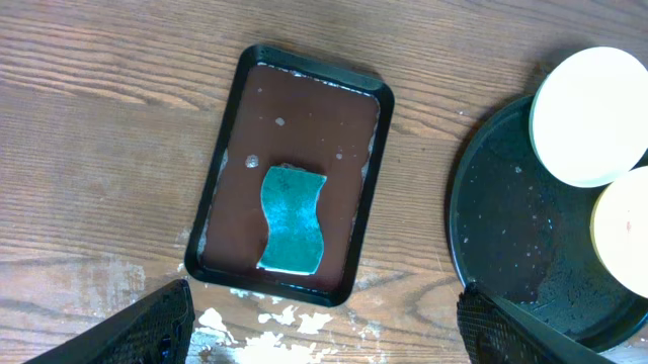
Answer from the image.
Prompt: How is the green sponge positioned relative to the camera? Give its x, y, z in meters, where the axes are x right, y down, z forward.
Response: (-0.041, 0.006, 0.378)

